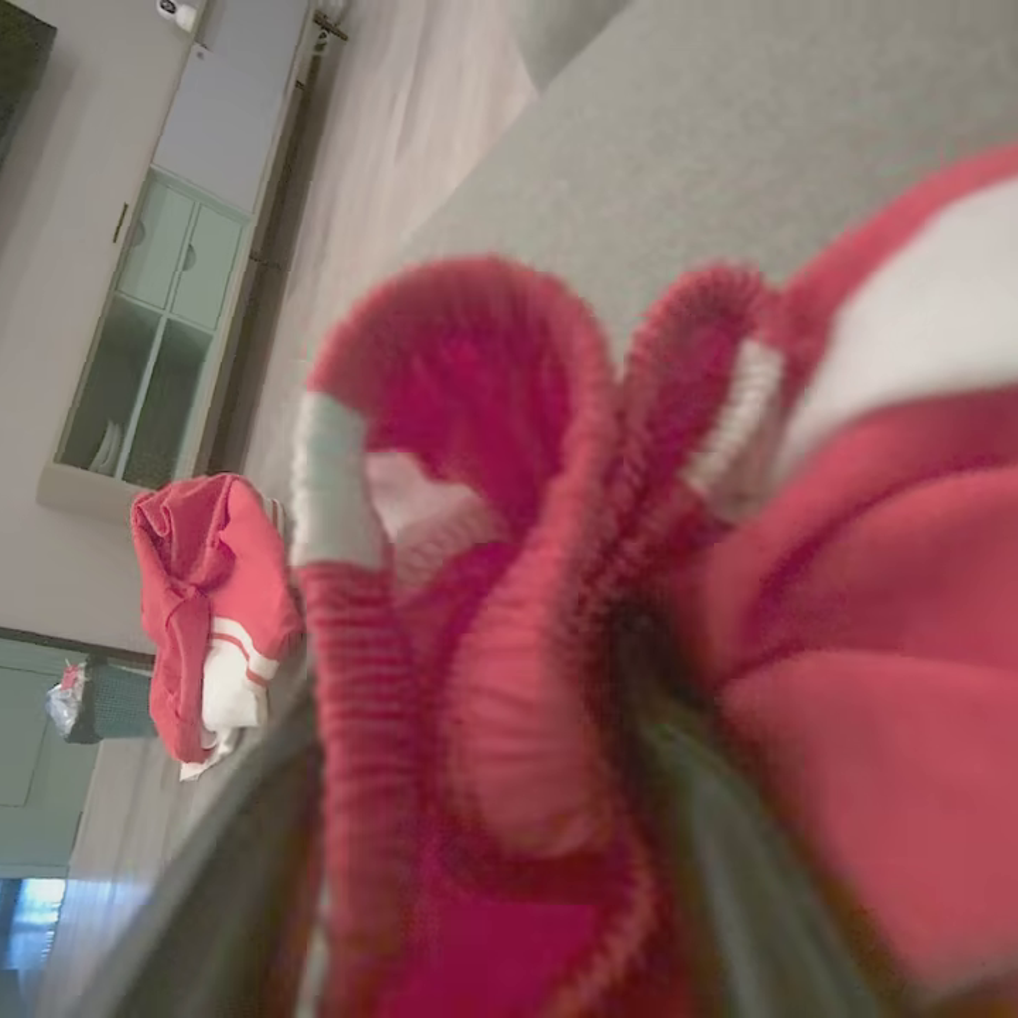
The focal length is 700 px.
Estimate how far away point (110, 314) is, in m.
2.05
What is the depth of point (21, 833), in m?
2.19
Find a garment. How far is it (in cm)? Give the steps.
Location: (221, 612)
Edges: (206, 479), (233, 739)
Apparent size = √((233 - 206)² + (739 - 479)²) = 261 px
Actual size ≈ 14.9 cm
Distance from the camera = focal length × actual size / apparent size = 700 × 14.9 / 261 = 40.0 cm
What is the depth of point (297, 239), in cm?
235.8
